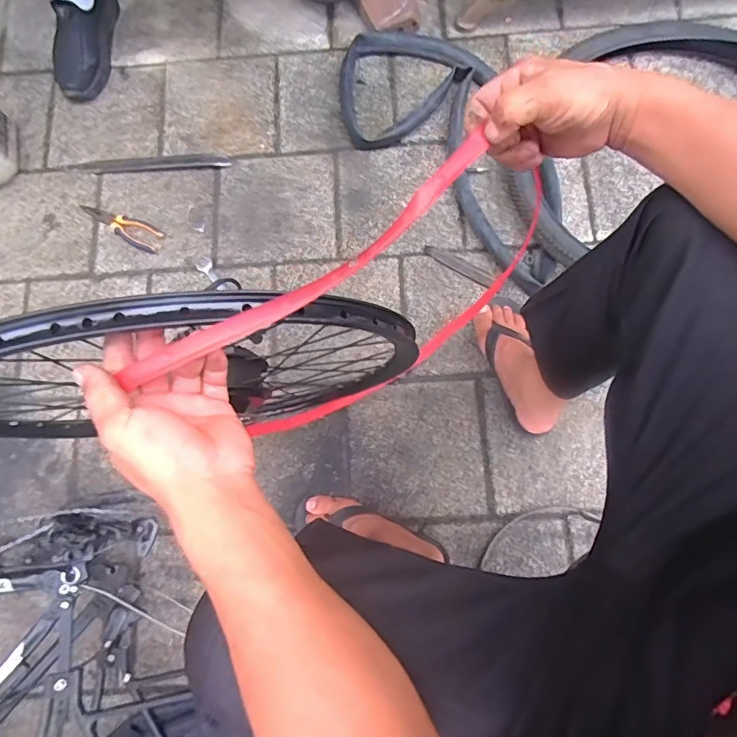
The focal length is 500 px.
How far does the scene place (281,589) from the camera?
1.036 feet

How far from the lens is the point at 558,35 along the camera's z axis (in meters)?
1.036

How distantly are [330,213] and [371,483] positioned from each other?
0.525 m

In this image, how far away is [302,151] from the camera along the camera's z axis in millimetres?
1022

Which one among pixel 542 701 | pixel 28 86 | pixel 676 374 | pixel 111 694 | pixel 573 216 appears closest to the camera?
pixel 542 701

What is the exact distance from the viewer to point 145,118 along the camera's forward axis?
1.047 metres

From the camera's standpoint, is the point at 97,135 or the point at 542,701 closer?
the point at 542,701

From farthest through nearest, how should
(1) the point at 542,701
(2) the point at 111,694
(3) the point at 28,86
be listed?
(3) the point at 28,86
(2) the point at 111,694
(1) the point at 542,701

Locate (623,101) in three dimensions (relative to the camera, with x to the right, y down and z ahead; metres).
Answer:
(0.200, -0.209, 0.390)

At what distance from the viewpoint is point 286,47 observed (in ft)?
3.473

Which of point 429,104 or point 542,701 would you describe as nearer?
point 542,701

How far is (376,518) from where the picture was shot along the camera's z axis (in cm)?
78.0

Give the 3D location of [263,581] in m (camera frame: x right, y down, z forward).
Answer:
(-0.067, 0.136, 0.317)

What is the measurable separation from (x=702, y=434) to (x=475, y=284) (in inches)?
21.97

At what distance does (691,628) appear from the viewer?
0.302 metres

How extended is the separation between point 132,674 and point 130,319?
707 millimetres

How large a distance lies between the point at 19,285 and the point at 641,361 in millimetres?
1076

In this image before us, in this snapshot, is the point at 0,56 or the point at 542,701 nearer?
the point at 542,701

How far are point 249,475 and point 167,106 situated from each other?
3.239ft

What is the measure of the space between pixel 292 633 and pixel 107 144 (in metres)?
1.081

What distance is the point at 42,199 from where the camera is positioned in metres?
1.015

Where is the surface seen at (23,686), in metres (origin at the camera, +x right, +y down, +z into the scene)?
(-0.515, 0.474, 0.743)

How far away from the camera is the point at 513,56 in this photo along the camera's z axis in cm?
102.6
